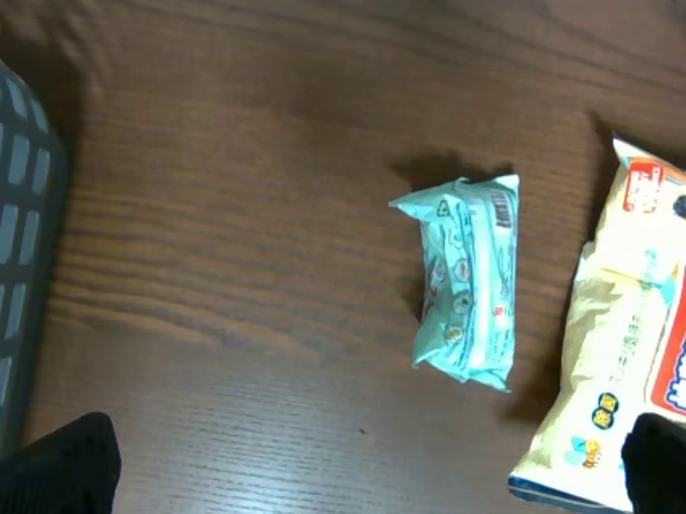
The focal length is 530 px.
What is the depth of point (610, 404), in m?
0.274
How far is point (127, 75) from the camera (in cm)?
31.8
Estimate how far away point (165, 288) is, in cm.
31.1
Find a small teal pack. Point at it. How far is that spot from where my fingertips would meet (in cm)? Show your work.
Where the fingertips would meet: pixel (361, 445), depth ≈ 9.5 cm
Small teal pack: pixel (465, 210), depth ≈ 27.9 cm
Ahead = object depth − fingertip depth = 27.9 − 9.5 = 18.4 cm
Right of the fingertips ≈ 5.3 cm
Down from the fingertips ≈ -6.0 cm
Total distance = √(ahead² + right² + down²) = √(18.4² + 5.3² + (-6.0)²) = 20.1 cm
